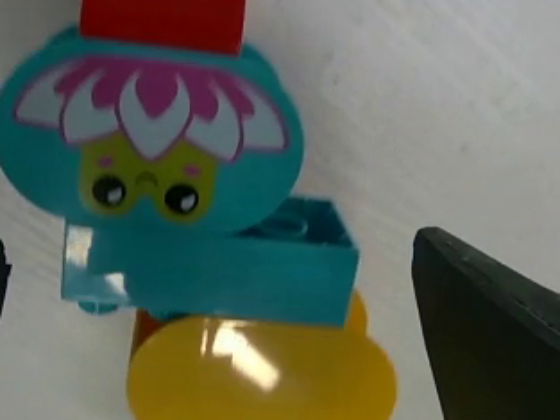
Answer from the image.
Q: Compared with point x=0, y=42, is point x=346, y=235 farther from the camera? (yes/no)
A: no
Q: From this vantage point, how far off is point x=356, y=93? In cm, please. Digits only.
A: 20.6
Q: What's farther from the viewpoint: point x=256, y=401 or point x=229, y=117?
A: point x=256, y=401
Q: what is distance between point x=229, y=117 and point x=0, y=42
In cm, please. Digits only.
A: 8.8
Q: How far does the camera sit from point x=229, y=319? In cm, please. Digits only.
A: 15.5
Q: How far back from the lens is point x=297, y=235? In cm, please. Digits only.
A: 15.5
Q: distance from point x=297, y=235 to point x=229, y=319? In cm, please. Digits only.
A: 2.3
